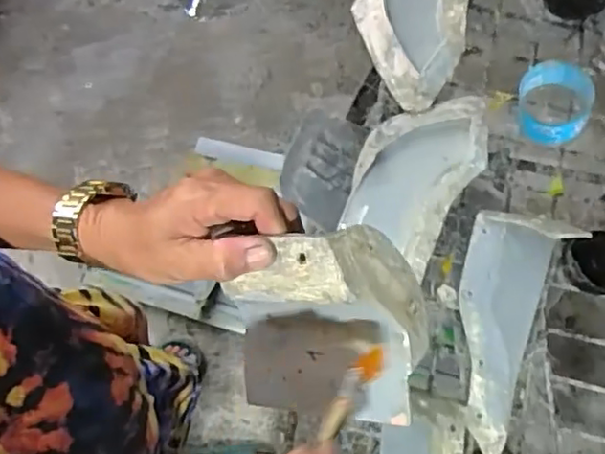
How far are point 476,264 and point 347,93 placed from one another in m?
1.095

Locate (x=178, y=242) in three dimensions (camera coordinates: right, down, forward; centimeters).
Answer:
(-6.9, 0.9, 33.5)

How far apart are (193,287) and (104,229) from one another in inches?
44.57

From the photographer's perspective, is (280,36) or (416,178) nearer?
(416,178)

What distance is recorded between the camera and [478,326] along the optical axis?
0.731 meters

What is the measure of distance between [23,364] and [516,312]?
1.890 ft

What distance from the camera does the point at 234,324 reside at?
4.842 ft

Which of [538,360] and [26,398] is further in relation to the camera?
[538,360]

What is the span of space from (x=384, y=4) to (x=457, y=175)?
0.812 feet

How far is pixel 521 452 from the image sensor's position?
71.5 cm

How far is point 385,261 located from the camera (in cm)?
34.2

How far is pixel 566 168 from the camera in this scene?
79.4 centimetres

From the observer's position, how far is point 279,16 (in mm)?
1826

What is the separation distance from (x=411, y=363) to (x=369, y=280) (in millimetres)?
53

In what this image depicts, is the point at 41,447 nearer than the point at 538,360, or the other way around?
the point at 41,447

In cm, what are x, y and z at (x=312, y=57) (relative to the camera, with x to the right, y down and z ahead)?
(3.0, -50.8, 181.8)

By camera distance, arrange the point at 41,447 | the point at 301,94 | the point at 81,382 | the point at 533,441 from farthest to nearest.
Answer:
the point at 301,94 → the point at 533,441 → the point at 81,382 → the point at 41,447

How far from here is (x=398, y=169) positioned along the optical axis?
763mm

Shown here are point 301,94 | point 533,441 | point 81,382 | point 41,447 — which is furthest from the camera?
point 301,94

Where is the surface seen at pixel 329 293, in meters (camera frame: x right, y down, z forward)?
(0.014, 0.035, 0.322)

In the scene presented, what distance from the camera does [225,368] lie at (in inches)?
58.06

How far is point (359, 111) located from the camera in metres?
1.399

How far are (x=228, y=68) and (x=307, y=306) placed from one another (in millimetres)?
1526
